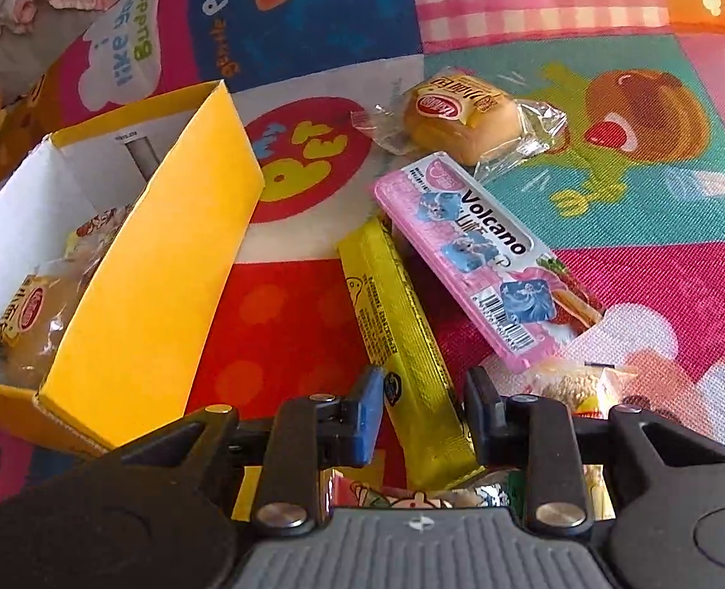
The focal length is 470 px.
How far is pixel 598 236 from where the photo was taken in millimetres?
204

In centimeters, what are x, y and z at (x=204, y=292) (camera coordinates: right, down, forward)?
(-7.7, 0.0, 22.2)

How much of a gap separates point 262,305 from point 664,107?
0.265 metres

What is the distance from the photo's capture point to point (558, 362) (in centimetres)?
15.8

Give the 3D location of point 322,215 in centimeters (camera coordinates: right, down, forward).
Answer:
(-2.2, -4.3, 26.0)

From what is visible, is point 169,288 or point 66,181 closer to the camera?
point 169,288

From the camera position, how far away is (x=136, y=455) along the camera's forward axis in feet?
0.246

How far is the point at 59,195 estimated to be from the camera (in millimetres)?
285

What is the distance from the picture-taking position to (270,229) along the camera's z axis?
26.4 centimetres

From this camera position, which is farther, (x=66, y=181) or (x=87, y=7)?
(x=87, y=7)

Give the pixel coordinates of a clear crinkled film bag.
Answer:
[463,123]

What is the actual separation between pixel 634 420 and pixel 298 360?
15.1 centimetres

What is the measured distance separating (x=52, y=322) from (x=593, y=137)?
12.45 inches

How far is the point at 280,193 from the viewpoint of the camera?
283 mm

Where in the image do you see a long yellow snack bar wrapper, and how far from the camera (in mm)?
[403, 338], 153 mm

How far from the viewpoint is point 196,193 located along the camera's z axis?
0.704 feet

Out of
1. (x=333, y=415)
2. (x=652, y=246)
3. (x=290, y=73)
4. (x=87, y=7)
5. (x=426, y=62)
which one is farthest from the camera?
(x=87, y=7)

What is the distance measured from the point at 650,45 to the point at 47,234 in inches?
17.74

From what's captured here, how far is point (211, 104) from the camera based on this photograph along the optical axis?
221mm
